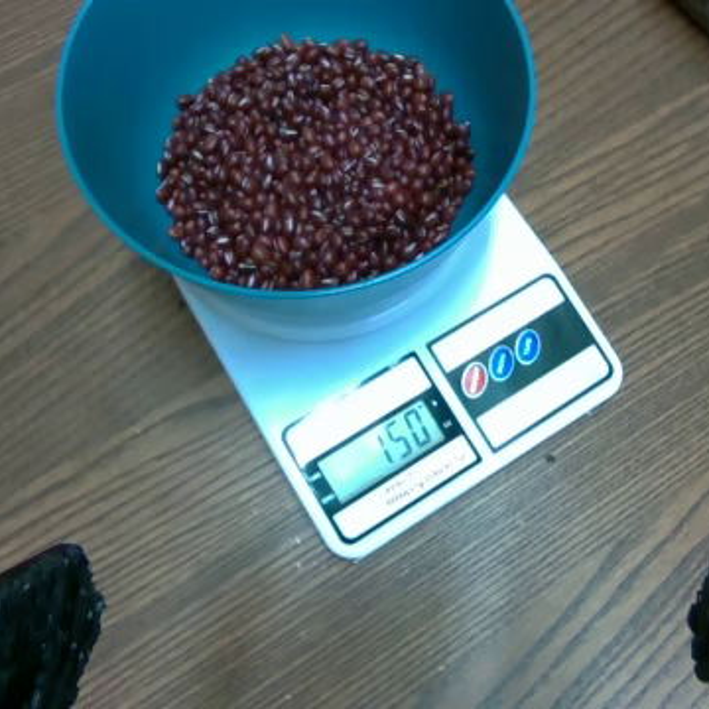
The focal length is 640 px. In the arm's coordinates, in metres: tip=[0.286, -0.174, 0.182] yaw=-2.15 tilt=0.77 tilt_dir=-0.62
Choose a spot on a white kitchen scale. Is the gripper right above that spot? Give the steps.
White kitchen scale: pixel (400, 400)
Where the gripper would land: (391, 570)
Error right in the image ≈ 0.002 m
Error up in the image ≈ 0.070 m
Image right, in the arm's axes = (cos(yaw), sin(yaw)) = (cos(-2.15), sin(-2.15)) = (-0.547, -0.837)
Image up, in the arm's axes = (-sin(yaw), cos(yaw)) = (0.837, -0.547)
Move = error right * image right + error up * image up = 0.002 * (-0.547, -0.837) + 0.070 * (0.837, -0.547) = (0.057, -0.040) m
New position = tip + move = (0.286, -0.174) + (0.057, -0.040) = (0.343, -0.214) m
Distance to move = sqrt(0.057^2 + (-0.040)^2) = 0.070 m
Lined up (within 0.02 m)? 0.070 >= 0.02, so no
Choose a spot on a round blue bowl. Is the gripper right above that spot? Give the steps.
Round blue bowl: pixel (146, 46)
Where the gripper would land: (391, 570)
Error right in the image ≈ -0.103 m
Error up in the image ≈ 0.199 m
Image right, in the arm's axes = (cos(yaw), sin(yaw)) = (cos(-2.15), sin(-2.15)) = (-0.547, -0.837)
Image up, in the arm's axes = (-sin(yaw), cos(yaw)) = (0.837, -0.547)
Move = error right * image right + error up * image up = -0.103 * (-0.547, -0.837) + 0.199 * (0.837, -0.547) = (0.223, -0.023) m
New position = tip + move = (0.286, -0.174) + (0.223, -0.023) = (0.509, -0.197) m
Distance to move = sqrt(0.223^2 + (-0.023)^2) = 0.224 m
Lined up (within 0.02 m)? 0.224 >= 0.02, so no
